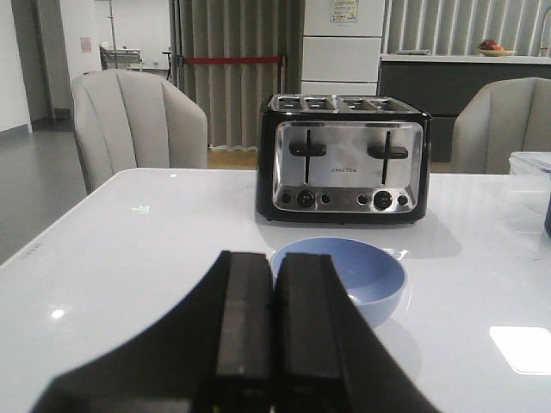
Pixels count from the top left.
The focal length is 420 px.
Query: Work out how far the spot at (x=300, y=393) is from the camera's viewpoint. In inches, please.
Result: 2.8 inches
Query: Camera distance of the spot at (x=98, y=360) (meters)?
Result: 0.068 meters
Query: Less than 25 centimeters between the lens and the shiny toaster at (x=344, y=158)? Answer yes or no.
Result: No
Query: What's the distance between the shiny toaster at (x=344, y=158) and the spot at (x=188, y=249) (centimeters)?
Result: 25.6 centimeters
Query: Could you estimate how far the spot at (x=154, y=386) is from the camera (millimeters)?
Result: 62 millimeters
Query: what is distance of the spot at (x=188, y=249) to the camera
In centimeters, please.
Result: 57.3 centimeters
